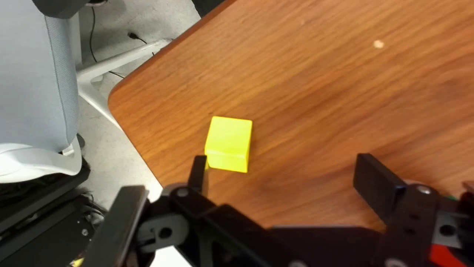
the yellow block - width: 1.2 inches
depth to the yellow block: 7.3 inches
